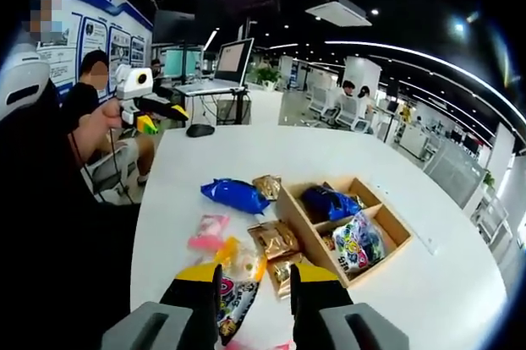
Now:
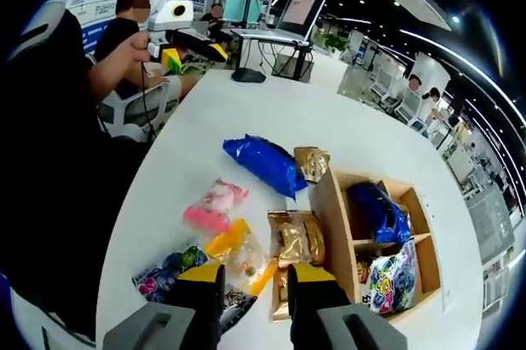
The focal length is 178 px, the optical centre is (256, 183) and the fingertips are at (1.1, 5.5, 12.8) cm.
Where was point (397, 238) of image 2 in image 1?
[347, 213]
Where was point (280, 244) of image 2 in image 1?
[263, 245]
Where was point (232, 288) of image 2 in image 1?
[240, 281]
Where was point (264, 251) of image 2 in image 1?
[255, 252]
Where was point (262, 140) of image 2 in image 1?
[227, 180]
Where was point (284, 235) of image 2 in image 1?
[264, 239]
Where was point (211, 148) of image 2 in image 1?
[190, 195]
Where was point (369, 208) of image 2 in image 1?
[319, 202]
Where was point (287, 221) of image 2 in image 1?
[263, 230]
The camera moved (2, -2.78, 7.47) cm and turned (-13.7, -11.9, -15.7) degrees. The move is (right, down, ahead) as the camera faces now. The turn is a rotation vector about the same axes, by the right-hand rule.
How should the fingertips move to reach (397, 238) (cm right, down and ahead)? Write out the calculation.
In image 1: (347, 213)
Lens distortion: too large to triangulate
Depth by eye ≈ 14.6 cm
Right of the camera ≈ 15.7 cm
Down from the camera ≈ 6.2 cm
Offset = (right, down, depth) - fingertips = (15.7, 6.2, 14.6) - (1.1, 5.5, 12.8) = (14.6, 0.7, 1.8) cm
If I closed now, would that point be between the fingertips? no
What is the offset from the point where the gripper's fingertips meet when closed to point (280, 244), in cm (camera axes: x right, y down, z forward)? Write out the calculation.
In image 1: (263, 245)
Lens distortion: small
Without the rotation = (263, 245) rotated by (13.7, 11.9, 15.7) degrees = (288, 206)
Disparity in y = 206 - 244 = -38 px
Pixels from centre = 206 - 183 = 23 px
Depth = (focal length · move down - pixels from centre · move ahead) / disparity = (178 · (-2.78) - 23 · 7.47) / (-38) = (-494.84 - 171.81) / (-38) = -666.65 / (-38) = 17.5 cm
Right of the camera ≈ 2.5 cm
Down from the camera ≈ 6.4 cm
Offset = (right, down, depth) - fingertips = (2.5, 6.4, 17.5) - (1.1, 5.5, 12.8) = (1.4, 0.9, 4.7) cm
If I closed now, would that point be between the fingertips? no
